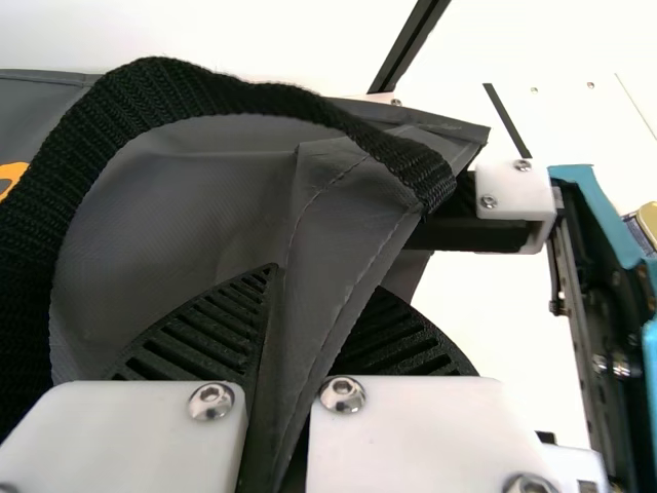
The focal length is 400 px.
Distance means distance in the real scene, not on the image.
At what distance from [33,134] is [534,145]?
586 mm

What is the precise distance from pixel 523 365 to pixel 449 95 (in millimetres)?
357

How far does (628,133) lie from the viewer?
64.9cm

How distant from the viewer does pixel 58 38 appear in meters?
0.30

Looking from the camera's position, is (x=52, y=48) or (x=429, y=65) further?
(x=429, y=65)

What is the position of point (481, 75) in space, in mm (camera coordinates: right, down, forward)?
(216, -231, 559)

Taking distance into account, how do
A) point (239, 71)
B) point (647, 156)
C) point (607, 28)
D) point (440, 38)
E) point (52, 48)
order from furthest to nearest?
point (647, 156) > point (607, 28) > point (440, 38) > point (239, 71) > point (52, 48)

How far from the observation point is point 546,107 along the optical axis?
1.981 feet

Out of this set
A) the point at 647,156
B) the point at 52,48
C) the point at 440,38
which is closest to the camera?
the point at 52,48

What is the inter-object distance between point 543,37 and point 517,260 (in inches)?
11.81

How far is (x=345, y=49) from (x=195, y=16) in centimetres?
15.9

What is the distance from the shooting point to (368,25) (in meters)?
0.39

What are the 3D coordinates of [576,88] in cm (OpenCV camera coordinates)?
(40.4, -24.7, 64.5)

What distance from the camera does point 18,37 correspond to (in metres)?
0.29

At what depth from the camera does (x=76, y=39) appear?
11.94 inches

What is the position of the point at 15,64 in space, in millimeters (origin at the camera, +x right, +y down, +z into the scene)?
(-243, -137, 309)

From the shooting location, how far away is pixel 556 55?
577 mm

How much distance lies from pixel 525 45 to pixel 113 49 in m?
0.49

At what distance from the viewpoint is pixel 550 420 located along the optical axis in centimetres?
42.0

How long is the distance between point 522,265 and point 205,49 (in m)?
0.42

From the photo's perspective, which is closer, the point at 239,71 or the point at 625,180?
the point at 239,71

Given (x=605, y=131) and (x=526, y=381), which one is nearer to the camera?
(x=526, y=381)

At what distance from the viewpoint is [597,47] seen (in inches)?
23.46
